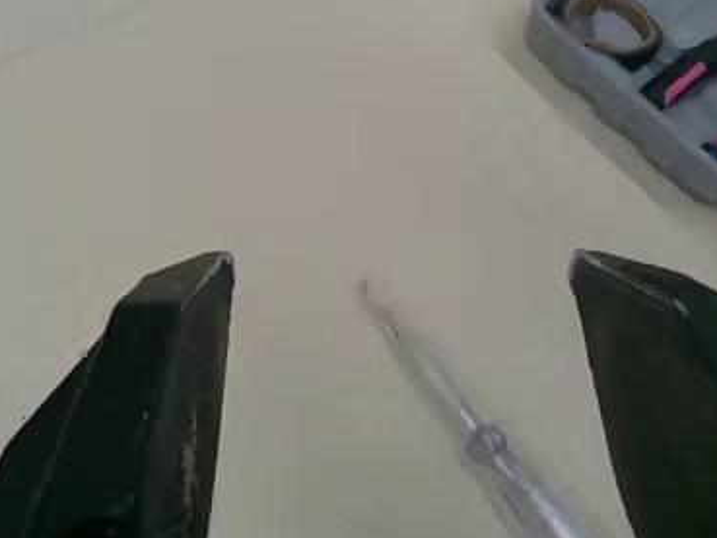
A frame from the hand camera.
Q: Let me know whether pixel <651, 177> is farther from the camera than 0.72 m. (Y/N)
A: N
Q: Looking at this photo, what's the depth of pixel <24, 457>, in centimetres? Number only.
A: 6.6
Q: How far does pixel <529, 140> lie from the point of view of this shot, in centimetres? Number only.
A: 29.4
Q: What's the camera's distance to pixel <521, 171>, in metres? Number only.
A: 0.286
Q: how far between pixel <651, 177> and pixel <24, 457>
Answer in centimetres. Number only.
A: 26.9
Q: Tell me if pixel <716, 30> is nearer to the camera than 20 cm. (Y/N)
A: N
